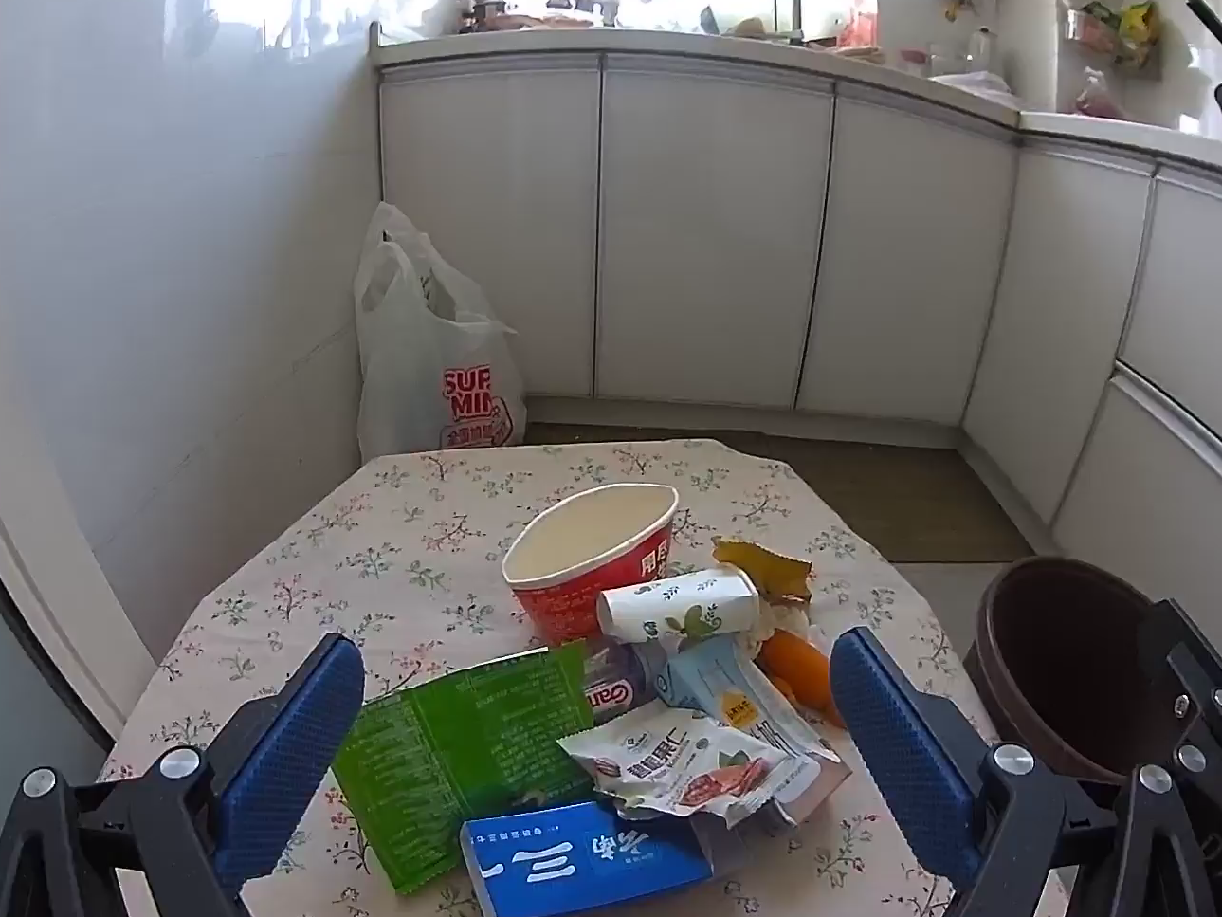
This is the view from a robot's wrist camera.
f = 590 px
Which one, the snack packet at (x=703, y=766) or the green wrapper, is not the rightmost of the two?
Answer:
the green wrapper
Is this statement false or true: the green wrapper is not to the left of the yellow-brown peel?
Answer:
false
